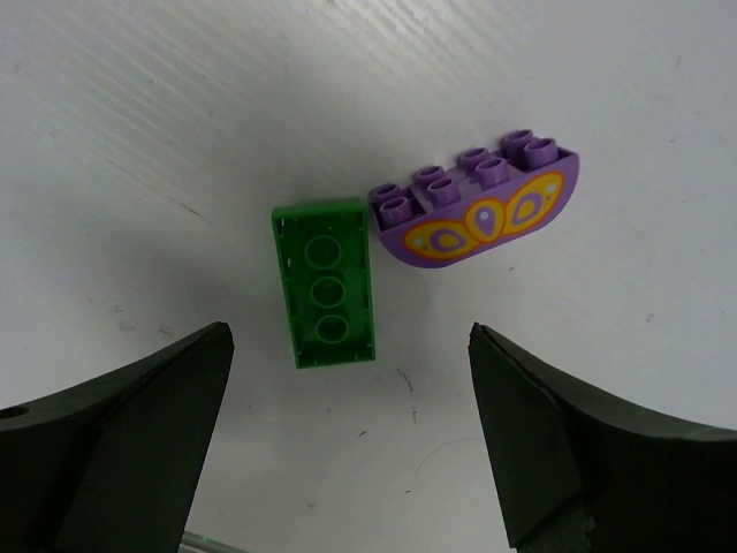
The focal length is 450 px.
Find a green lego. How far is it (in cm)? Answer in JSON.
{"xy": [320, 236], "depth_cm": 15.3}
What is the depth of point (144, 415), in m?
0.091
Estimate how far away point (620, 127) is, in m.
0.159
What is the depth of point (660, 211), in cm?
17.6
